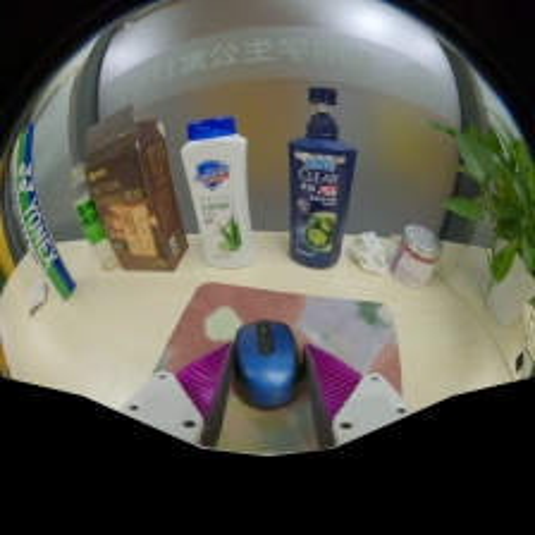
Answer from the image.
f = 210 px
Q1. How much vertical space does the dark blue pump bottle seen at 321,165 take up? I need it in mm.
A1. I'd say 230mm.

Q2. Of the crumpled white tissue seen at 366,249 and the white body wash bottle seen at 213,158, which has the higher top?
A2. The white body wash bottle is taller.

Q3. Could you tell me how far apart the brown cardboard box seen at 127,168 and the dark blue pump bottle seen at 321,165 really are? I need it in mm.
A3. The distance is about 230mm.

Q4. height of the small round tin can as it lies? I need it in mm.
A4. It's 70mm tall.

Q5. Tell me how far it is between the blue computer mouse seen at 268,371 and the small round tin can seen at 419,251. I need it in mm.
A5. Looks like 238mm.

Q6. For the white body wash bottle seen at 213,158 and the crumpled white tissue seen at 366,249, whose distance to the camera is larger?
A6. the crumpled white tissue

